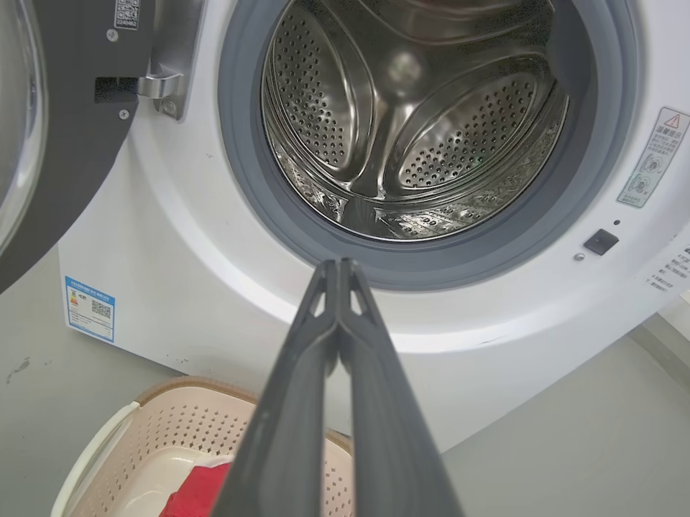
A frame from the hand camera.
Give me the depth of the surface at (338, 467). Tell me briefly.
42.3 centimeters from the camera.
Estimate the distance between the camera and the basket at (126, 445). Tell me briefly.
Depth: 37.6 centimeters.
Looking at this photo, what's the depth of the surface at (418, 375)? Tell me briefly.
It's roughly 44.8 centimeters from the lens.
i need the depth for the surface at (579, 298)
Tell me briefly.
It's roughly 35.7 centimeters from the lens.
How far into the scene is the clothes at (196, 495), counting from the camera? Tell me briefly.
I'd estimate 37.2 centimeters.
Could you work out the distance between the clothes at (196, 495) and the surface at (204, 116)? Tell me briefly.
Somewhere around 38.2 centimeters.
Is the surface at (204, 116) or the surface at (670, 474) the nearer one? Tell me briefly.
The surface at (204, 116) is closer to the camera.
